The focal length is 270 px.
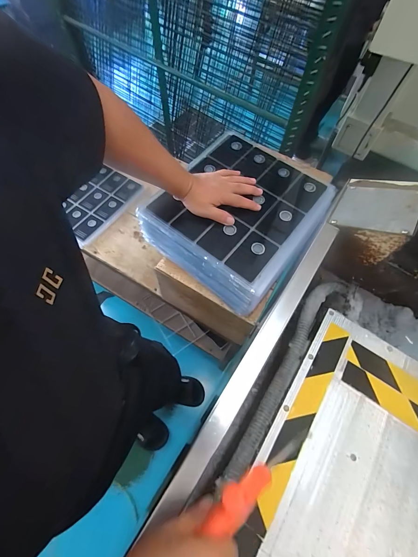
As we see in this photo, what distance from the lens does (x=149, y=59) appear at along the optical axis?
2.904 feet

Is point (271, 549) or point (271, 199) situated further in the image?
point (271, 199)

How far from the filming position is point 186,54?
0.84 meters

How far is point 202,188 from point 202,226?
0.235ft

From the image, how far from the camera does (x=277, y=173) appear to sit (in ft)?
1.84

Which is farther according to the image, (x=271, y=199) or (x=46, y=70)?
(x=271, y=199)

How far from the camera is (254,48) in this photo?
826 millimetres

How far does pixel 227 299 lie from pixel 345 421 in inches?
11.01

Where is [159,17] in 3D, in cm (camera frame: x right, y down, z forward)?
(-15.7, -82.7, 78.8)

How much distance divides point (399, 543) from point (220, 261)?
1.541 ft

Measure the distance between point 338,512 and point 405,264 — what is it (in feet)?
1.35

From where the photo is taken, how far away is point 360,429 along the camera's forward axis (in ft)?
1.49

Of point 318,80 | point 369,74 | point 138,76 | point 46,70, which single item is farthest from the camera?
point 138,76

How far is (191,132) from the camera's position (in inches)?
42.70

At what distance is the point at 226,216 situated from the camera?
0.49 m

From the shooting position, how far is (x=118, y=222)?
2.848 feet

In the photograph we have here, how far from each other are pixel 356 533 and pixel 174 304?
54.2cm

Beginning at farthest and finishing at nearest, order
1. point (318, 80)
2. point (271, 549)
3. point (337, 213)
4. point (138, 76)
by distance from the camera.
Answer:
1. point (138, 76)
2. point (318, 80)
3. point (337, 213)
4. point (271, 549)

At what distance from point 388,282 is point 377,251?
88mm

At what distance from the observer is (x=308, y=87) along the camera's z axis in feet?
2.06

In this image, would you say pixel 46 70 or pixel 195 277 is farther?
pixel 195 277

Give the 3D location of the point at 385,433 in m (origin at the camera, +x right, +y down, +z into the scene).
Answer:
(0.284, 0.247, 0.451)

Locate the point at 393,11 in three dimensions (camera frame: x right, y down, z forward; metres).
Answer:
(0.356, -0.516, 0.475)
